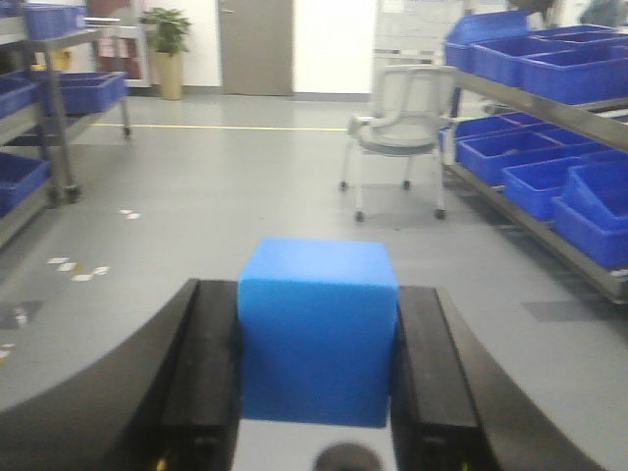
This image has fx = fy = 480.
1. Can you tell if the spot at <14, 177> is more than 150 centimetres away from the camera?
yes
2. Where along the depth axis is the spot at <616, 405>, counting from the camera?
146 centimetres
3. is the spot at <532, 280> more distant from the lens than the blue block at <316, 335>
yes
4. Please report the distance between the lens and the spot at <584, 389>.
152 centimetres
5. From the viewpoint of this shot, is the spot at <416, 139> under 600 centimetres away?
yes
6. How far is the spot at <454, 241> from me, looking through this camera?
242 centimetres
